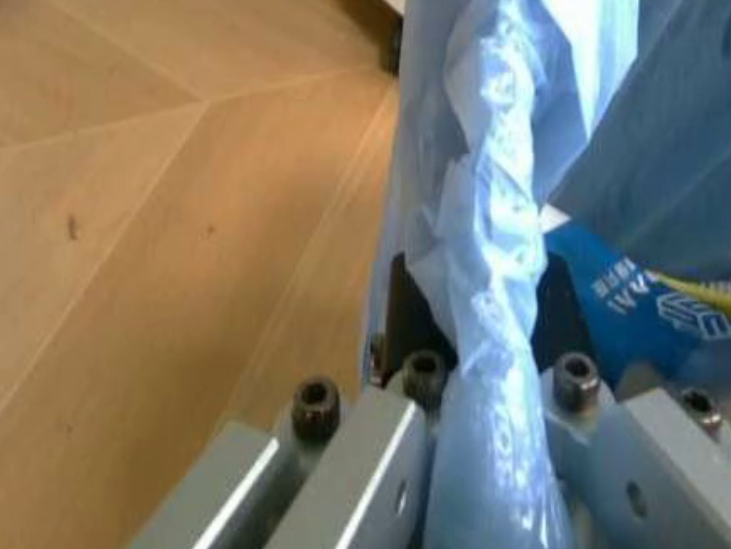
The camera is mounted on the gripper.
(1) Find which of the point at (x=320, y=14) and the point at (x=170, y=458) lies farther from the camera.
a. the point at (x=170, y=458)
b. the point at (x=320, y=14)
Solution: b
(2) Tell me whether the point at (x=49, y=231) is closer to the camera than the point at (x=349, y=76).
a. No
b. Yes
Solution: b
(3) From the point at (x=51, y=192), how far is the point at (x=349, y=76)?
a. 23.5 inches
b. 10.9 inches
Solution: b
